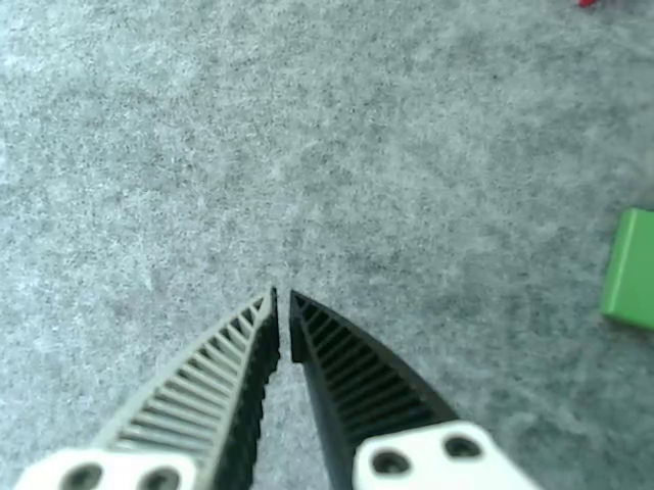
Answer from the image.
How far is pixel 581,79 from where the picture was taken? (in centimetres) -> Pixel 581,79 sits about 15.1cm away.
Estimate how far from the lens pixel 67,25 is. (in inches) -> Around 7.2in.
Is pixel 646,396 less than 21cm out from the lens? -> Yes
